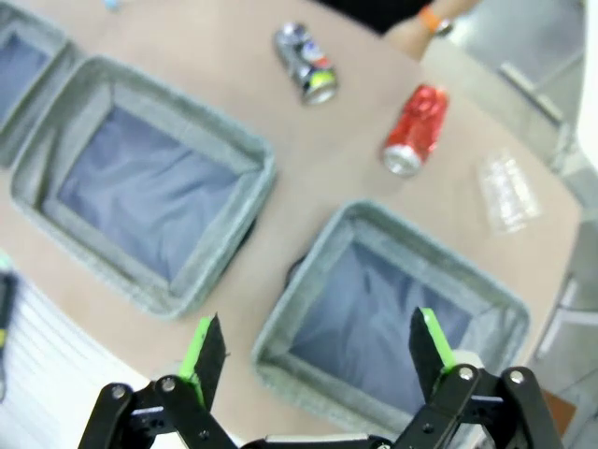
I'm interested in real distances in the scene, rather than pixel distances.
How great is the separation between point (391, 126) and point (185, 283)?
1.104 feet

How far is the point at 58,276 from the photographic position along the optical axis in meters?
0.383

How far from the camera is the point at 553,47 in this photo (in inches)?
48.93

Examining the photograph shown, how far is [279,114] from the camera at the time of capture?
434 millimetres

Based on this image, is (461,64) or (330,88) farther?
(461,64)

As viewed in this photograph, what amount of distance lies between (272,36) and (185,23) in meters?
0.139

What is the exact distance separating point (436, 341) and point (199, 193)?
0.353 m

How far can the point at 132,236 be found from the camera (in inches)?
15.54

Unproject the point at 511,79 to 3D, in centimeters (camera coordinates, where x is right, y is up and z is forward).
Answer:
(121.1, 86.7, 154.4)

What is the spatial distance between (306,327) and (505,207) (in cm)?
33.7

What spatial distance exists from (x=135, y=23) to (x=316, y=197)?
40.5cm

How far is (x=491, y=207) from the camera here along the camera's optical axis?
44.5cm

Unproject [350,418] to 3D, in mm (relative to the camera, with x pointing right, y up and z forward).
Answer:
(59, -206, 342)

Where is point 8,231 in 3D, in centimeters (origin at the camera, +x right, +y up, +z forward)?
(-42.9, 0.2, 38.0)

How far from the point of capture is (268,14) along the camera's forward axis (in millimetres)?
453

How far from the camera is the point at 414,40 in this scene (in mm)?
467

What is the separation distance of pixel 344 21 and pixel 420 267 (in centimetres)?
38.6

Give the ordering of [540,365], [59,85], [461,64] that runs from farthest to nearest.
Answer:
[461,64] → [540,365] → [59,85]

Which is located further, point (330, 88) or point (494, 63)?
point (494, 63)

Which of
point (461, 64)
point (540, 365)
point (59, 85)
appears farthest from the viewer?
point (461, 64)

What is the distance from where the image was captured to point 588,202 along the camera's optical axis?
4.534ft

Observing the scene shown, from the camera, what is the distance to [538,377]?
1.329 m

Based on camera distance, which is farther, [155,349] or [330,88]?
[330,88]
